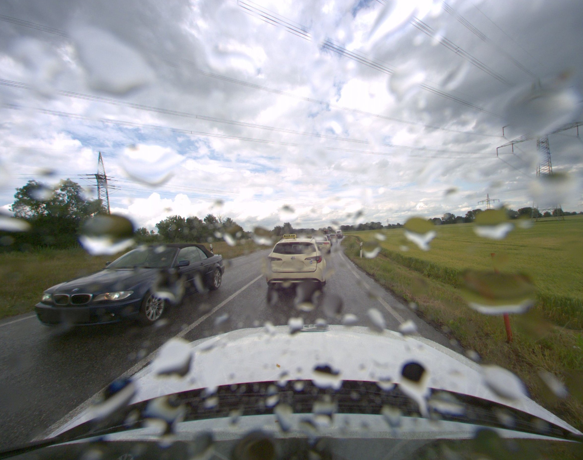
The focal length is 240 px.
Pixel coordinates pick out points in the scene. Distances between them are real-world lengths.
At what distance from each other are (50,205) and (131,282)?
1987 inches

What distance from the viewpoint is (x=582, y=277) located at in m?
8.18

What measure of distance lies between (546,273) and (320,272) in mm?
10100

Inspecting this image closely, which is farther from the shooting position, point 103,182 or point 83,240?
point 103,182

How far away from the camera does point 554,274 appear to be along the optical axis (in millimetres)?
9013

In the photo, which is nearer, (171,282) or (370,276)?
(171,282)

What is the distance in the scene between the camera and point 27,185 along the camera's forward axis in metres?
41.2

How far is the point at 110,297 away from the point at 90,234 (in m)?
49.4

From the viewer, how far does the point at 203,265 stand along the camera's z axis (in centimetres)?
627

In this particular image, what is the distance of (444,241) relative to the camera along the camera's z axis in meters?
32.2

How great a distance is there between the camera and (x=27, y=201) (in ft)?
131

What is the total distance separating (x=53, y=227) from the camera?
42.1 metres

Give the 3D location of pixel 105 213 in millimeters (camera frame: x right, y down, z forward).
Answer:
(-37462, -3300, 51164)

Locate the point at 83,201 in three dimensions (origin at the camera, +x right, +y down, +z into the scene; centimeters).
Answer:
(-3812, -504, 4688)

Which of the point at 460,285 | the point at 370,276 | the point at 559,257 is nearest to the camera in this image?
the point at 370,276

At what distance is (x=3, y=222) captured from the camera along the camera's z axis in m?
43.2

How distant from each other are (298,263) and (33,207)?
52869mm

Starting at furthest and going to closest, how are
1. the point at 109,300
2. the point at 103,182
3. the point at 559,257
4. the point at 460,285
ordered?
the point at 103,182 → the point at 559,257 → the point at 460,285 → the point at 109,300

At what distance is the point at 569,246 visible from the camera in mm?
18303

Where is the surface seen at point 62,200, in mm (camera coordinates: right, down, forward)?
(-38095, -4842, 42837)

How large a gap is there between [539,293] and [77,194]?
200 ft

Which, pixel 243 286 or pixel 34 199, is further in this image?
pixel 34 199

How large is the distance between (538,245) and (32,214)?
7297cm
